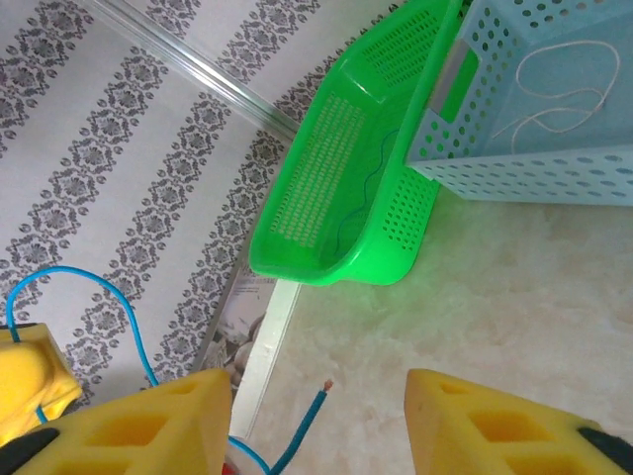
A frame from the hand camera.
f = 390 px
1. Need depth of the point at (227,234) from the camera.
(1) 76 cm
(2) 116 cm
(1)
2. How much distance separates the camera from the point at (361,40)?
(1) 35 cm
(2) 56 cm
(2)
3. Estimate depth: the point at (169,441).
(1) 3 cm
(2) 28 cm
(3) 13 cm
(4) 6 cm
(4)
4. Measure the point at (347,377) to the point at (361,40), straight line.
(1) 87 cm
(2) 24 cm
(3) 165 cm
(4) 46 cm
(4)
